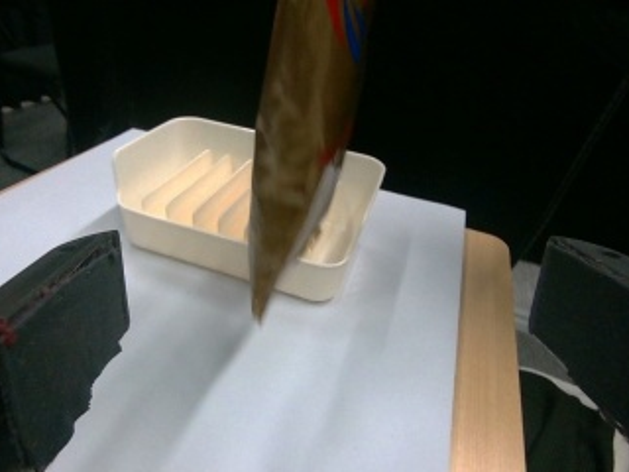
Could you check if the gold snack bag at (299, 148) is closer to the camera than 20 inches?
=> yes
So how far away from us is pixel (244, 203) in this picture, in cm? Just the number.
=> 38.7
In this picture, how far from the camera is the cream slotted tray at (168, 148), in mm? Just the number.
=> 442
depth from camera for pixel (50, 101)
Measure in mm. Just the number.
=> 2360
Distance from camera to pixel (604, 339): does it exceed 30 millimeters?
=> yes
